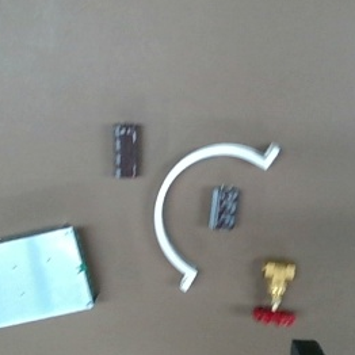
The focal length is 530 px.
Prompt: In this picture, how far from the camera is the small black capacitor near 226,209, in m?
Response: It's about 0.609 m away.

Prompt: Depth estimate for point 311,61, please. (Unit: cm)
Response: Its depth is about 60.3 cm.

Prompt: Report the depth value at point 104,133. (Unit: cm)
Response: Around 61.9 cm.

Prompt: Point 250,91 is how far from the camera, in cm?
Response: About 60.9 cm.

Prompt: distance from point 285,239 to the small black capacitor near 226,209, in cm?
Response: Somewhere around 8.6 cm.

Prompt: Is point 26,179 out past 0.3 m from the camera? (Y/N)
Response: Y

